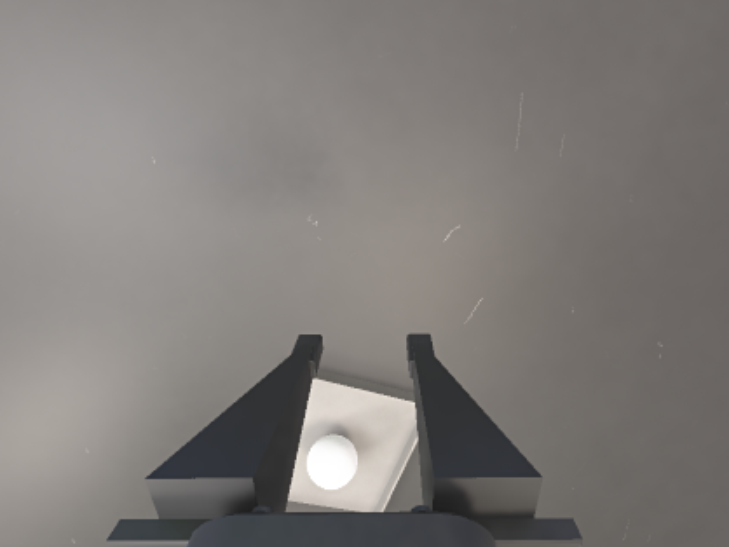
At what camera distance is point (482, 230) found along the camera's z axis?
12.18 inches

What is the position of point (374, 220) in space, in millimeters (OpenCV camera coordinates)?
(9, -40, 298)

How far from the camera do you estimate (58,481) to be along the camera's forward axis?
0.34 metres

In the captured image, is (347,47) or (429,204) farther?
(429,204)

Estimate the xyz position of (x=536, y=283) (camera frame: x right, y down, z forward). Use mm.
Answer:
(148, 8, 329)

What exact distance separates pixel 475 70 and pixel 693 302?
29.7 cm

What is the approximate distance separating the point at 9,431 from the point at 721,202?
2.006 feet

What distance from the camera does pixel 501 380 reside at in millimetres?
355

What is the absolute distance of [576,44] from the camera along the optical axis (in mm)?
276

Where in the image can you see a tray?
(372, 436)

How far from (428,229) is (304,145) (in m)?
0.11

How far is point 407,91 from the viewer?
27.4cm

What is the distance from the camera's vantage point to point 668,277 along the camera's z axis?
34.1 centimetres

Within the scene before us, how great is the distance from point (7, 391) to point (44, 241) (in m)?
0.13

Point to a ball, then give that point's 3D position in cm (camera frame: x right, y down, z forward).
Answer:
[332,462], at (-2.5, 15.3, 31.2)

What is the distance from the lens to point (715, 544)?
47.2cm

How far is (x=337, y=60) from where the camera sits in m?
0.26
